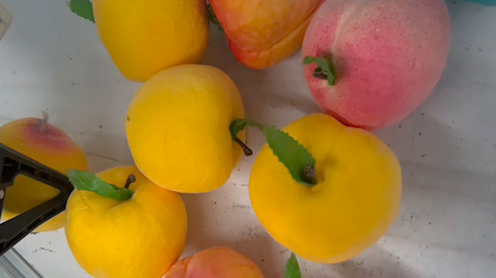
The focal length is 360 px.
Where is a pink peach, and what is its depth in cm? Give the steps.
Location: (378, 29)
Edge pixels: (302, 48), (446, 58)
Apparent size = √((446 − 302)² + (58 − 48)²) = 144 px
Real size ≈ 7.1 cm
Depth = focal length × real size ÷ apparent size = 360 × 7.1 ÷ 144 = 17.8 cm
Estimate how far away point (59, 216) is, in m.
0.263
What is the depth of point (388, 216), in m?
0.181
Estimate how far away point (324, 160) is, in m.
0.182
